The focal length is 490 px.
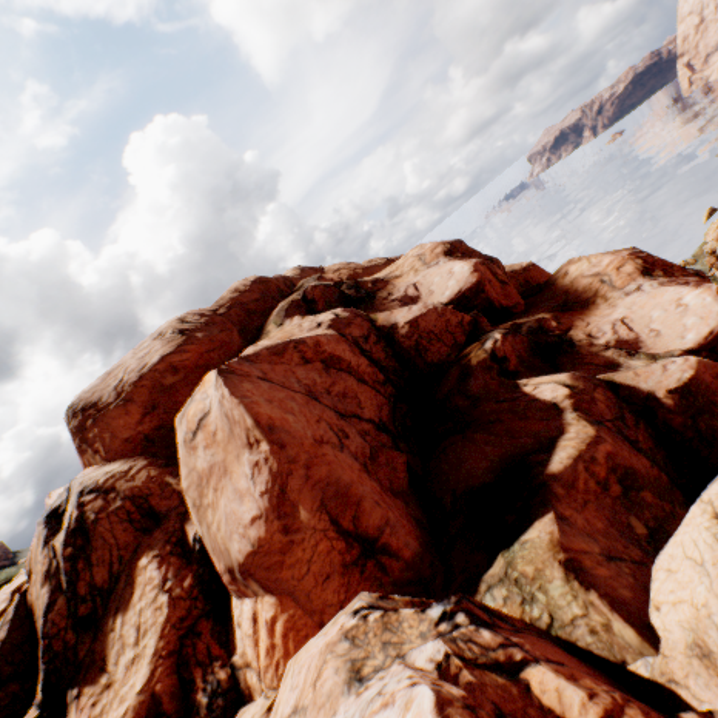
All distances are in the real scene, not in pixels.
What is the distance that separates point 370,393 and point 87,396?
19189 mm

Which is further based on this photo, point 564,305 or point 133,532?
point 564,305

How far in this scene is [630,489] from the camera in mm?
18815

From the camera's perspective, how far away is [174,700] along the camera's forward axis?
23.6 m

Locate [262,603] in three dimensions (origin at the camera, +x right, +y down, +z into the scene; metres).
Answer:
(-3.82, 9.81, 20.80)

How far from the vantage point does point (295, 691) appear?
12717 millimetres

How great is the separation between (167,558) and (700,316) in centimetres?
3139

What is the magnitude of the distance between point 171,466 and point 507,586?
22.5 m

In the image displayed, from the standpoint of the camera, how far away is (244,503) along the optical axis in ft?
66.4

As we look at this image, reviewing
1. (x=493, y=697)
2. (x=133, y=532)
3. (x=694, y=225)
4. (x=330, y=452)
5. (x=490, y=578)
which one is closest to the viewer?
(x=493, y=697)

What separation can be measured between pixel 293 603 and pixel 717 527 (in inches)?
593

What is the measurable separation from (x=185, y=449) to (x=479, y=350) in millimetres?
16847

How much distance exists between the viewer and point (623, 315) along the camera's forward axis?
29863 millimetres

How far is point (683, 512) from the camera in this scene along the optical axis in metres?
20.7

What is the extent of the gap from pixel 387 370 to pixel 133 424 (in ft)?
54.1

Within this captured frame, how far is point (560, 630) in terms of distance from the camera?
13657 millimetres

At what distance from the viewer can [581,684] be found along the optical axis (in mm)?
9334

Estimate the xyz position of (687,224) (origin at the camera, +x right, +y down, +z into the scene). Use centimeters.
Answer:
(4916, -2021, 6948)

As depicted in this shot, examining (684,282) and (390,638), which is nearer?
(390,638)

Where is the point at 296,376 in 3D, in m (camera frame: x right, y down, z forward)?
(-3.18, 0.85, 26.04)

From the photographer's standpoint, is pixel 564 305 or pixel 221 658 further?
pixel 564 305

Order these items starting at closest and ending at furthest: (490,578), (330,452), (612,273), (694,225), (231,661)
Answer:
(490,578), (330,452), (231,661), (612,273), (694,225)

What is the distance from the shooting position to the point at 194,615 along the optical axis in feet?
81.4
